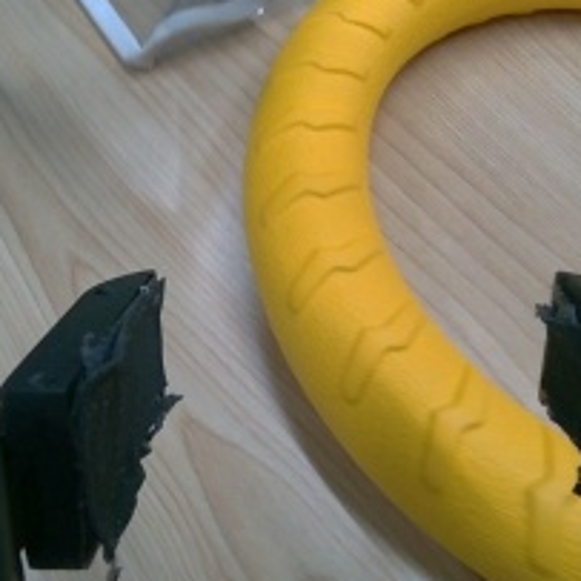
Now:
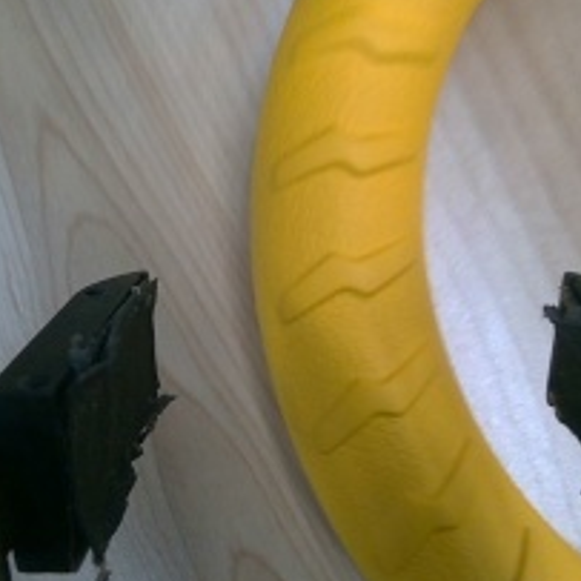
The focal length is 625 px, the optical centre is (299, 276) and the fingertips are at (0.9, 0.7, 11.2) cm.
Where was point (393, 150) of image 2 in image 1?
[343, 180]
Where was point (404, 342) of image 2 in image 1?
[390, 298]
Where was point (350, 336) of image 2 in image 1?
[347, 301]
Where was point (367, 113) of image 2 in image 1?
[318, 160]
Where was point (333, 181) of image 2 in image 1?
[306, 204]
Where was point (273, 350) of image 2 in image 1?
[291, 342]
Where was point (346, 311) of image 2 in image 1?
[340, 284]
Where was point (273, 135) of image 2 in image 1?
[255, 190]
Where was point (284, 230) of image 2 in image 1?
[279, 248]
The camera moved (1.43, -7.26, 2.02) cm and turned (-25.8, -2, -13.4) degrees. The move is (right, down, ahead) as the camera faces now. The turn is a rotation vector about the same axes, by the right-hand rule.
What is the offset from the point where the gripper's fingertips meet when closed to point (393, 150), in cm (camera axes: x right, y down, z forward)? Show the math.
In image 1: (343, 180)
Lens distortion: small
Without the rotation = (343, 180) rotated by (25.8, 2, 13.4) degrees = (439, -132)
Shift in y = -132 - 150 = -282 px
Pixels from centre = -132 - 276 = -408 px
Depth = (focal length * move down - pixels from centre * move ahead) / shift = (625 * (-7.26) - (-408) * 2.02) / (-282) = (-4537.5 - (-824.16)) / (-282) = -3713.34 / (-282) = 13.2 cm
Right of the camera = (x - centre x) * depth / focal length = (393 - 299) * 13.2 / 625 = 2.0 cm
Down from the camera = (y - centre y) * depth / focal length = (150 - 276) * 13.2 / 625 = -2.7 cm
From the fingertips = (right, down, depth) - fingertips = (2.0, -2.7, 13.2) - (0.9, 0.7, 11.2) = (1.1, -3.4, 2.0) cm
Between the fingers? no
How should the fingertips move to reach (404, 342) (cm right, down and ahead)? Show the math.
In image 1: (390, 298)
Lens distortion: small
Without the rotation = (390, 298) rotated by (25.8, 2, 13.4) degrees = (448, 29)
Shift in y = 29 - 342 = -313 px
Pixels from centre = 29 - 276 = -247 px
Depth = (focal length * move down - pixels from centre * move ahead) / shift = (625 * (-7.26) - (-247) * 2.02) / (-313) = (-4537.5 - (-498.94)) / (-313) = -4038.56 / (-313) = 12.9 cm
Right of the camera = (x - centre x) * depth / focal length = (404 - 299) * 12.9 / 625 = 2.2 cm
Down from the camera = (y - centre y) * depth / focal length = (342 - 276) * 12.9 / 625 = 1.4 cm
From the fingertips = (right, down, depth) - fingertips = (2.2, 1.4, 12.9) - (0.9, 0.7, 11.2) = (1.3, 0.7, 1.7) cm
Between the fingers? maybe
